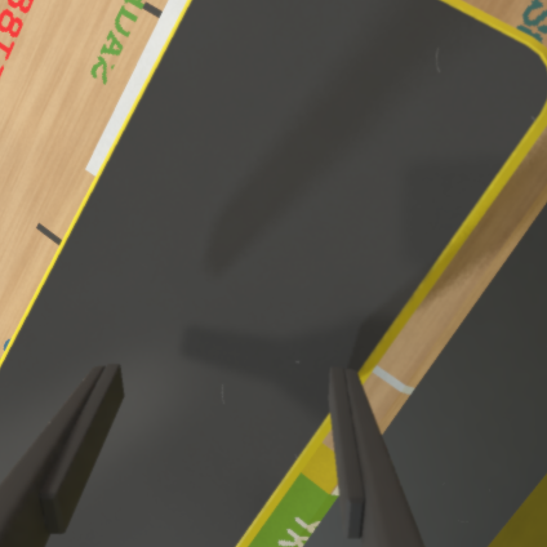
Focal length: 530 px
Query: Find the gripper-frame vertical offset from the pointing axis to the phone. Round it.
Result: up 2 cm
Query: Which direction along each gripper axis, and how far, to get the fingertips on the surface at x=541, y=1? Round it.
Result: right 5 cm, up 6 cm, forward 2 cm
